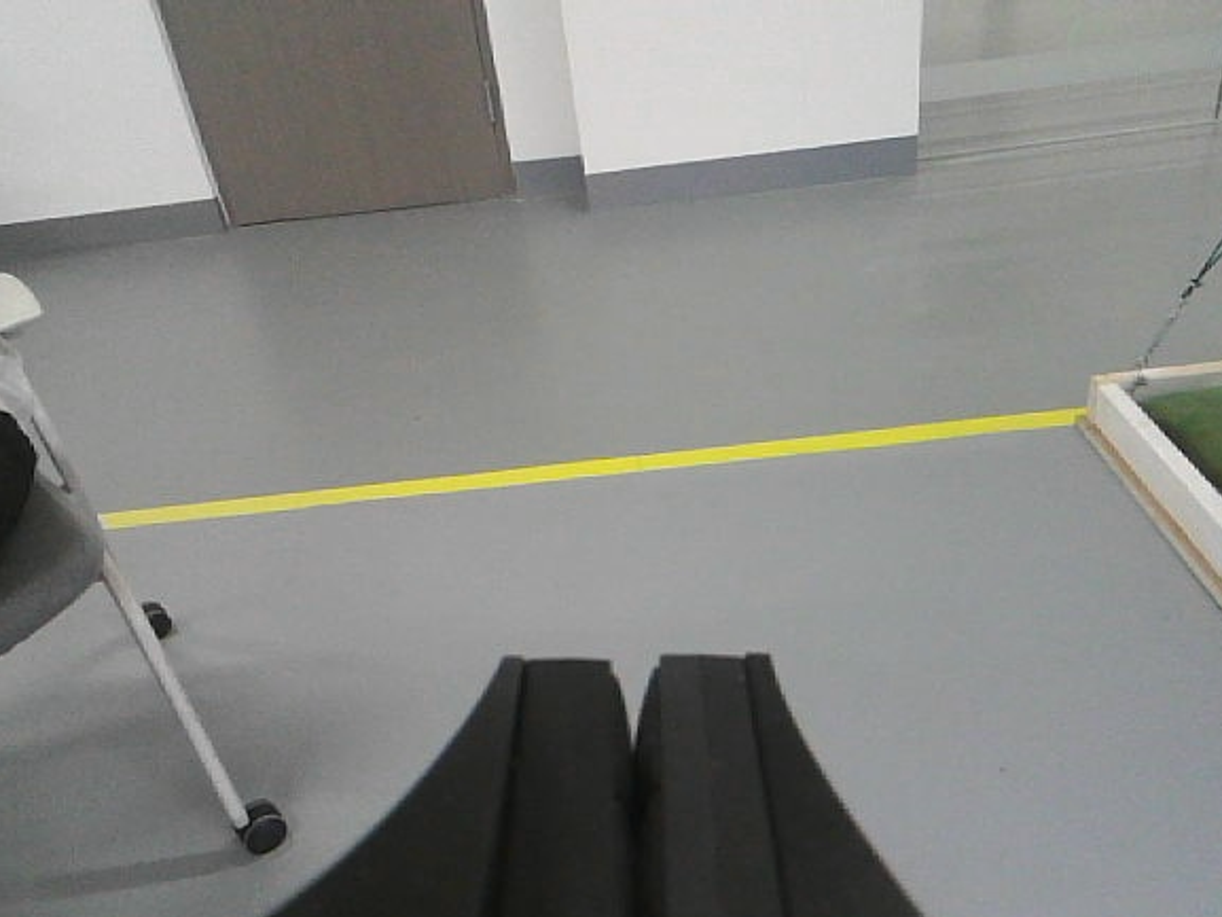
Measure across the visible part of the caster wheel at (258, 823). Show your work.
Actual size: about 5.9 cm
Edge pixels: (246, 805), (274, 847)
Size in pixels = sqrt((274 - 246)^2 + (847 - 805)^2) = 50 px
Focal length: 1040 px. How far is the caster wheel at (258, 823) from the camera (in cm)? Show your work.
Distance from the camera = focal length * actual size / size in pixels = 1040 * 5.9 / 50 = 122.7 cm
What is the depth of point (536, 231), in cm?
298.9
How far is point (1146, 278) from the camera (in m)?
2.256
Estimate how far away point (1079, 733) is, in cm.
122.8
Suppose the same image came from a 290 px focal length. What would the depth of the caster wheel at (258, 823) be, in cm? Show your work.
Distance from the camera = focal length * actual size / size in pixels = 290 * 5.9 / 50 = 34.2 cm
